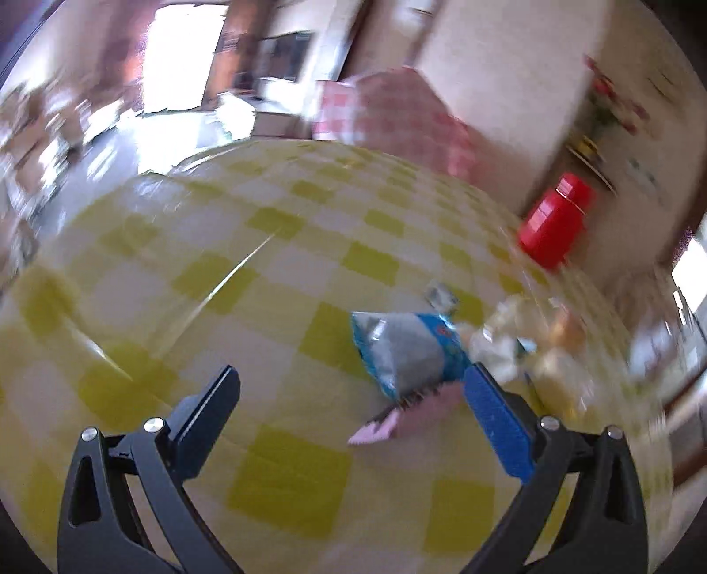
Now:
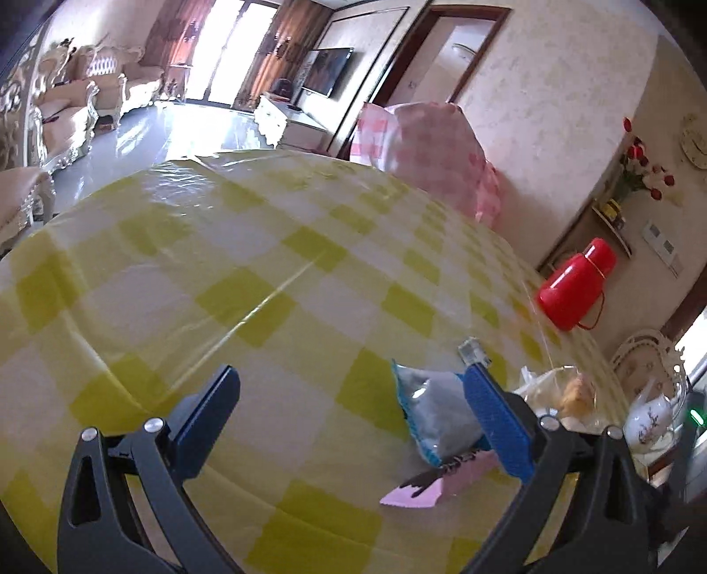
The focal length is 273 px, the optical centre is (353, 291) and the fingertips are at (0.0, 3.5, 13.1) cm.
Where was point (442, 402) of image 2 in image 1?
[400, 340]
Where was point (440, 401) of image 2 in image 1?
[397, 340]
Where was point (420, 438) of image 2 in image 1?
[377, 375]
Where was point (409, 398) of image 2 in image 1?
[366, 339]
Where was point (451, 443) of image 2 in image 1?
[410, 376]
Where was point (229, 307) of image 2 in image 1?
[199, 285]
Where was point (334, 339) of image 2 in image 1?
[294, 298]
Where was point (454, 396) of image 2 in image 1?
[413, 335]
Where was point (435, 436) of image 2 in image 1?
[392, 371]
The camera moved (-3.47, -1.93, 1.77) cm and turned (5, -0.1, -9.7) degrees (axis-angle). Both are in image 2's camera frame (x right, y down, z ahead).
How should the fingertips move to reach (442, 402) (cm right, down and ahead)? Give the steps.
Match in image 1: (400, 340)
Lens distortion: too large to triangulate
Depth by eye ~ 15.9 cm
Right of the camera ~ 5.8 cm
Down from the camera ~ 7.2 cm
Offset = (right, down, depth) - fingertips = (5.8, 7.2, 15.9) - (0.0, 3.5, 13.1) = (5.8, 3.7, 2.8) cm
Would the fingertips close on that exact spot? no
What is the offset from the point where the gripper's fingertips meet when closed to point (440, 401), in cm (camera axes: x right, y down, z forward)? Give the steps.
Match in image 1: (397, 340)
Lens distortion: too large to triangulate
Depth by eye ~ 15.9 cm
Right of the camera ~ 5.6 cm
Down from the camera ~ 7.1 cm
Offset = (right, down, depth) - fingertips = (5.6, 7.1, 15.9) - (0.0, 3.5, 13.1) = (5.6, 3.6, 2.8) cm
Would the fingertips close on that exact spot? no
